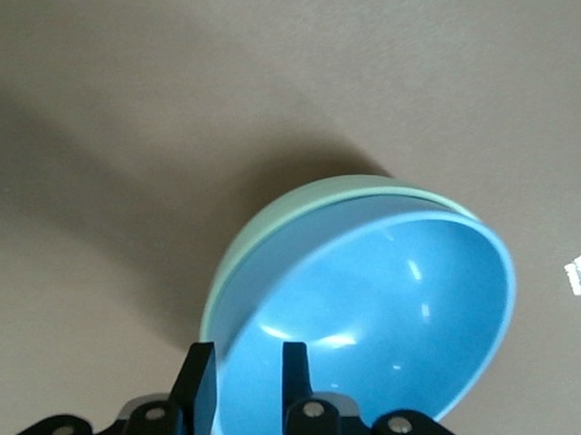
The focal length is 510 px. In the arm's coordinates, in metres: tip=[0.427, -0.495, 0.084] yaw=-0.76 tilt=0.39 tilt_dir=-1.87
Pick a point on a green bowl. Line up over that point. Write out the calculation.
Green bowl: at (274, 217)
Spot straight below the gripper: (224, 231)
Gap right in the picture ≈ 0.018 m
Gap up in the picture ≈ 0.032 m
Picture right, in the arm's axes = (cos(yaw), sin(yaw)) = (cos(-0.76), sin(-0.76)) = (0.725, -0.689)
Picture up, in the arm's axes = (-sin(yaw), cos(yaw)) = (0.689, 0.725)
Move = gap right × picture right + gap up × picture up = 0.018 × (0.725, -0.689) + 0.032 × (0.689, 0.725) = (0.035, 0.011) m
New position = tip + move = (0.427, -0.495) + (0.035, 0.011) = (0.462, -0.484) m
Distance to move = √(0.035² + 0.011²) = 0.037 m
Lined up before the move (within 0.02 m)? 0.037 ≥ 0.02, so no
